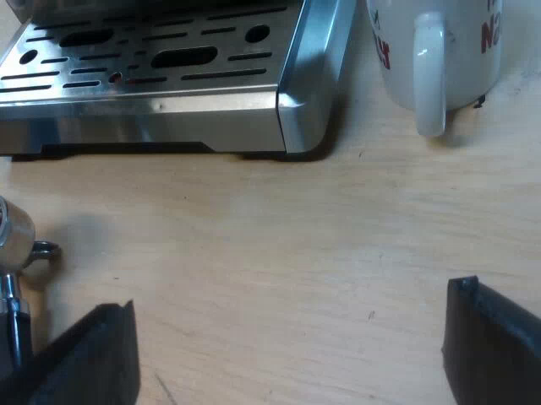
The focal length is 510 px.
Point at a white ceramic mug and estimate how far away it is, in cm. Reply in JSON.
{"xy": [431, 51], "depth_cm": 28.6}
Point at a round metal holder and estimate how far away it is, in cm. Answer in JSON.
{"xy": [13, 233], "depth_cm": 34.0}
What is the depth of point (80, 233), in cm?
40.1
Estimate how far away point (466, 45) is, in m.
0.312
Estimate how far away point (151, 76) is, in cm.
38.5
